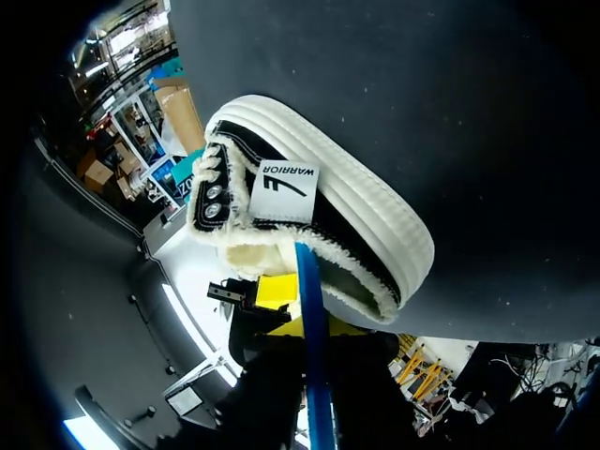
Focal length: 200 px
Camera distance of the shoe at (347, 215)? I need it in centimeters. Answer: The camera is 10.7 centimeters from the shoe at (347, 215).
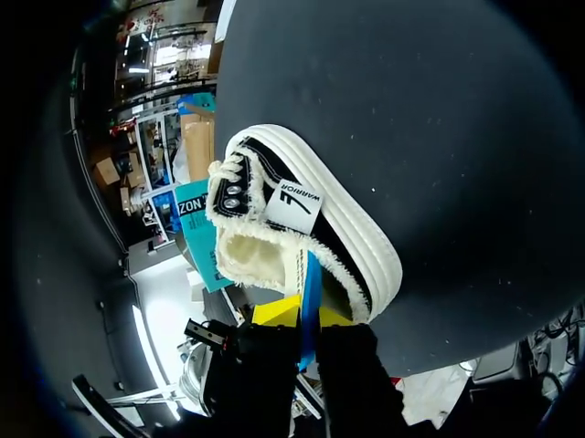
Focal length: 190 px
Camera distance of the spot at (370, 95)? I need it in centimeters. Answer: The camera is 10.1 centimeters from the spot at (370, 95).
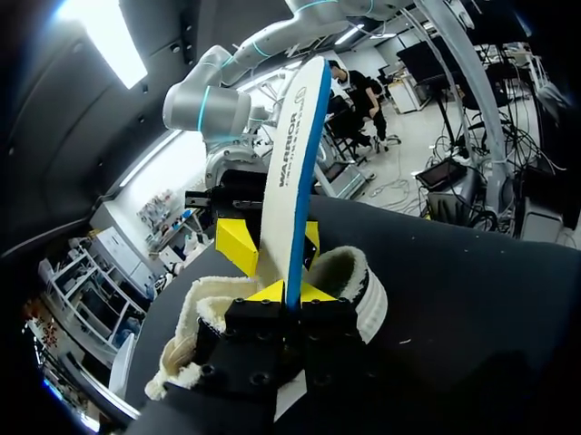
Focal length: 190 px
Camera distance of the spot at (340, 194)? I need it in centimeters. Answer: The camera is 169.6 centimeters from the spot at (340, 194).
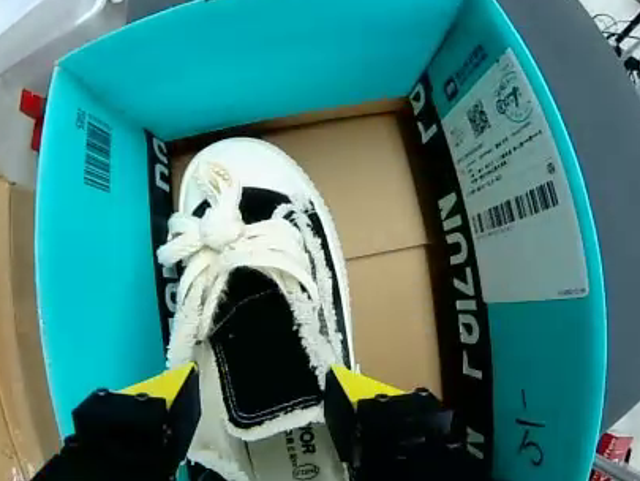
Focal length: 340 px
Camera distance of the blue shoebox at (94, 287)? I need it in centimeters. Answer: The camera is 12.5 centimeters from the blue shoebox at (94, 287).
